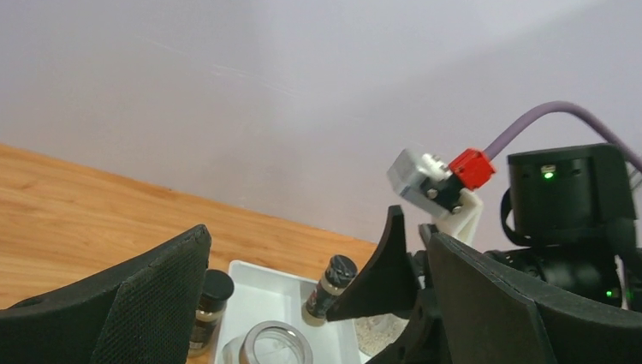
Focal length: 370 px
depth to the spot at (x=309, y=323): 52.1 centimetres.
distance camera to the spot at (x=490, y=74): 62.6 centimetres.
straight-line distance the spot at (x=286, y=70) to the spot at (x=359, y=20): 13.2 centimetres.
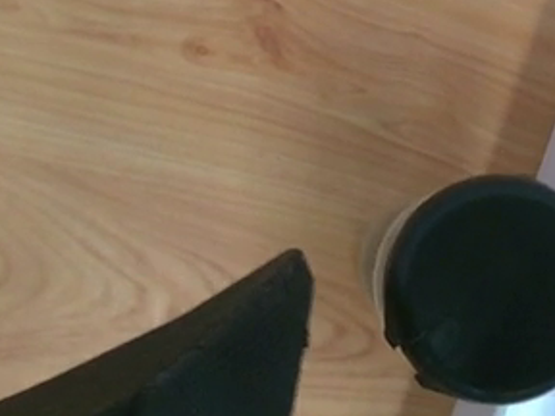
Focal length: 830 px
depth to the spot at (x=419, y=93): 24.6 centimetres.
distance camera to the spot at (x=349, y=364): 24.4 centimetres.
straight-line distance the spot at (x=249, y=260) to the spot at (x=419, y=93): 6.9 centimetres.
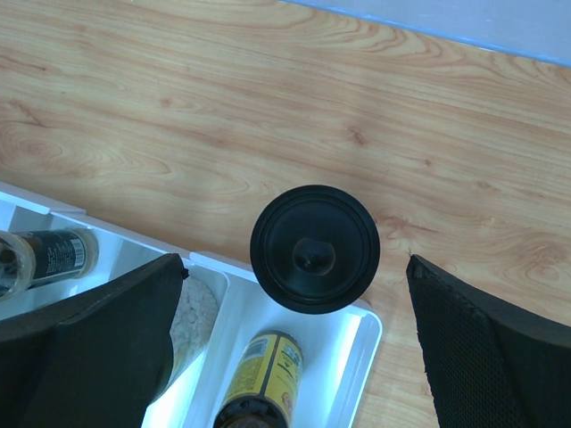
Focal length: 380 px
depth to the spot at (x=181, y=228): 29.9 centimetres.
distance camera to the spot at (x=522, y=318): 8.0 centimetres.
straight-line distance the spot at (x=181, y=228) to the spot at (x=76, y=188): 9.0 centimetres.
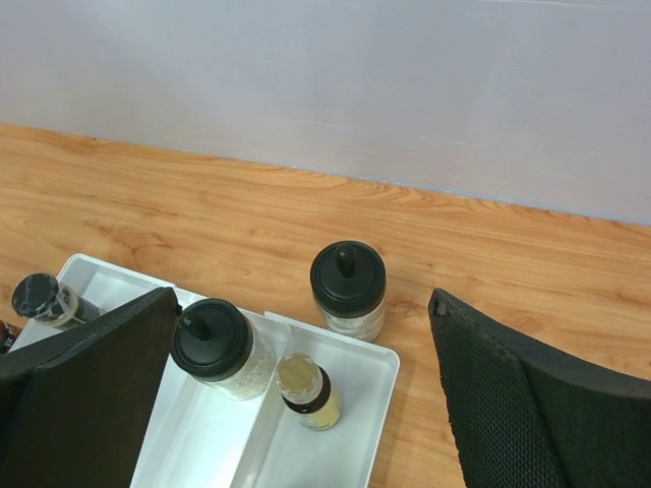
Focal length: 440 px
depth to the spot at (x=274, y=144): 52.1 centimetres.
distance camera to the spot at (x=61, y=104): 56.2 centimetres.
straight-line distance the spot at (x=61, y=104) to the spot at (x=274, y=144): 29.6 centimetres.
